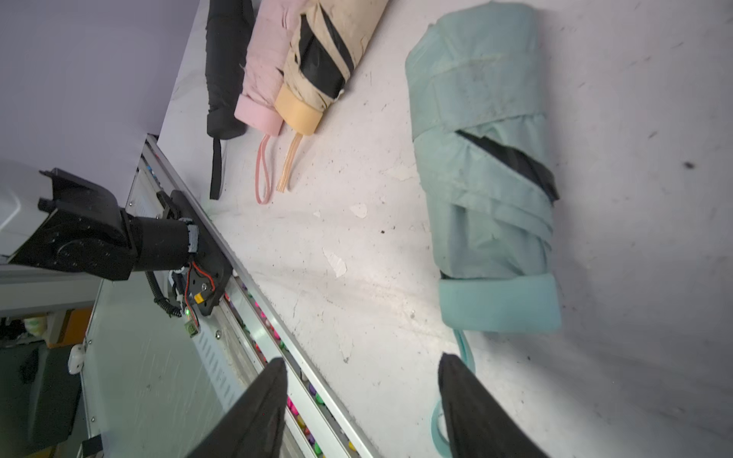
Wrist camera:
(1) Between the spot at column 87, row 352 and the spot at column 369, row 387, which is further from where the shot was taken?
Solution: spot at column 87, row 352
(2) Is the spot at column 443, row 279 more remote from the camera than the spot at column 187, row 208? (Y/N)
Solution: N
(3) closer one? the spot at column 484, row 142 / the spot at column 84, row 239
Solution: spot at column 484, row 142
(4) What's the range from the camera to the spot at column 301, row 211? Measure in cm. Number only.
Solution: 24.5
